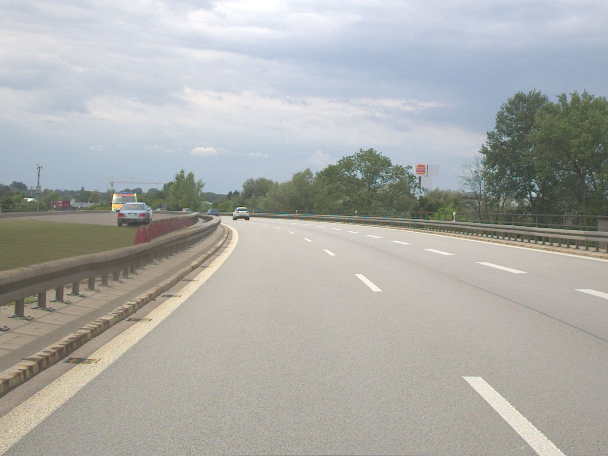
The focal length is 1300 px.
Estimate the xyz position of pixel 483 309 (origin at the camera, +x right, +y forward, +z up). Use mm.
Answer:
(2600, 18805, -1171)

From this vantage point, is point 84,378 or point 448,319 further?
point 448,319

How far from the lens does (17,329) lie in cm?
1370

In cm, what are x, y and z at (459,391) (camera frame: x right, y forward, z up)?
(125, 1046, -131)

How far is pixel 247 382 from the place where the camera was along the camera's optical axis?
11.1 m

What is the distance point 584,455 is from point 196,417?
2845mm

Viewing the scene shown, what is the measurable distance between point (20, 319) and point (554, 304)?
8.34 meters

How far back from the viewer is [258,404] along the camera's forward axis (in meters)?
9.81

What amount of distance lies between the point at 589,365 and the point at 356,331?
3.91 meters

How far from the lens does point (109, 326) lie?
15330mm

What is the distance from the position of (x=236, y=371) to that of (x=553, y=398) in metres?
3.06

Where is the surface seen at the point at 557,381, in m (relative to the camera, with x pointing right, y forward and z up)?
(2.16, 11.09, -1.30)

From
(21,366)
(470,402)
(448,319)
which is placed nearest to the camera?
(470,402)

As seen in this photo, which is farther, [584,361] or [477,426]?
[584,361]

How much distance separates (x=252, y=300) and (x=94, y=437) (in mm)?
12134

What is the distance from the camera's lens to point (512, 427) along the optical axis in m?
8.83

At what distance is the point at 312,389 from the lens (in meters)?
10.6

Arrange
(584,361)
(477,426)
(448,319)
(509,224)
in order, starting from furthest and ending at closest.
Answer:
(509,224) > (448,319) > (584,361) > (477,426)

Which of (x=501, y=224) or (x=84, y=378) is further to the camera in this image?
(x=501, y=224)

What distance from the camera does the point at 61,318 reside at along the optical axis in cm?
1535

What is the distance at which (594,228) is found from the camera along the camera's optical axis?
42.5m

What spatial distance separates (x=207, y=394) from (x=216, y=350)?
10.2ft

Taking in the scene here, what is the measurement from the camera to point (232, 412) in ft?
31.2
